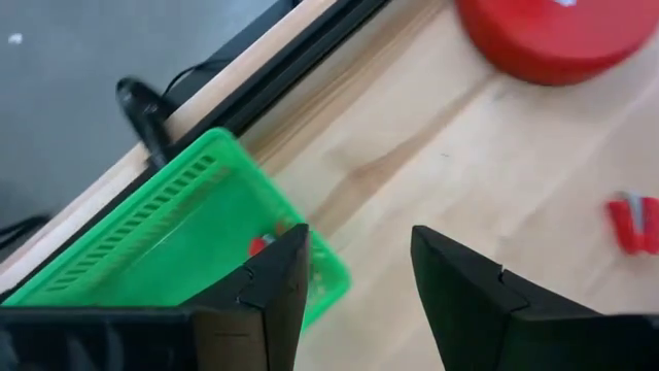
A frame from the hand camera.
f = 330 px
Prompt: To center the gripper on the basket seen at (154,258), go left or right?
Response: Pretty sure it's left.

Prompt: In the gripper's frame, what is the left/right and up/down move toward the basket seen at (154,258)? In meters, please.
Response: The gripper should go 0.131 meters left and 0.066 meters down.

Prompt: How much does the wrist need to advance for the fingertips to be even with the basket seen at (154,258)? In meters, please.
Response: I'd say 0.099 meters.

